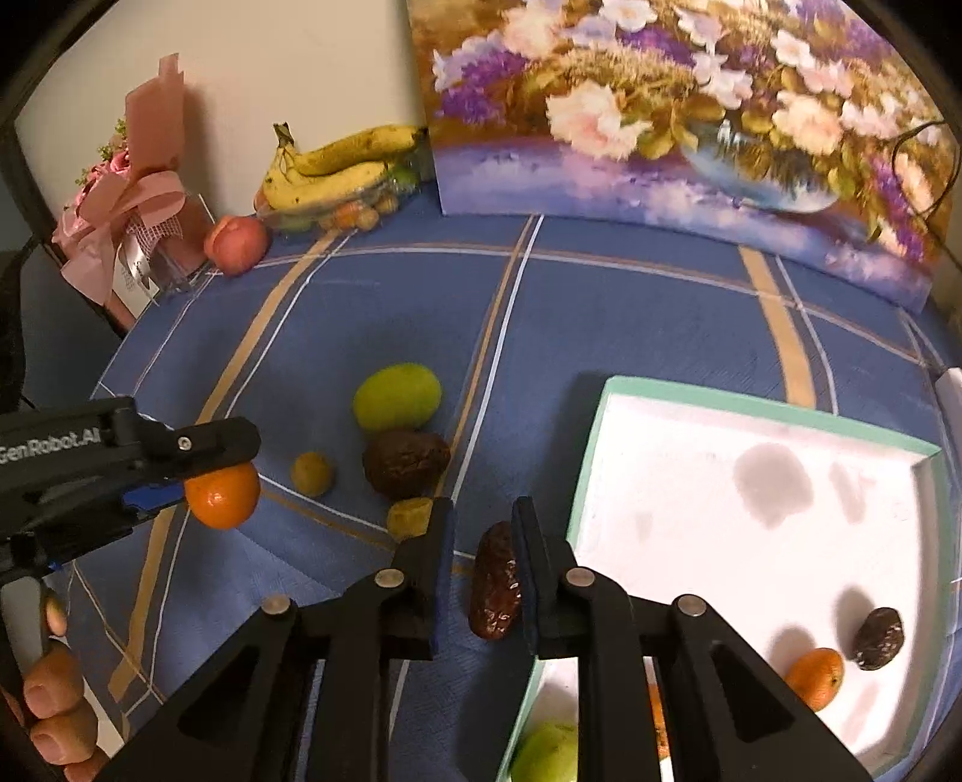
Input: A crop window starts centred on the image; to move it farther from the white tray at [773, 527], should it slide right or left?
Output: left
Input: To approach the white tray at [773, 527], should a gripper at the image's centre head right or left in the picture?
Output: right
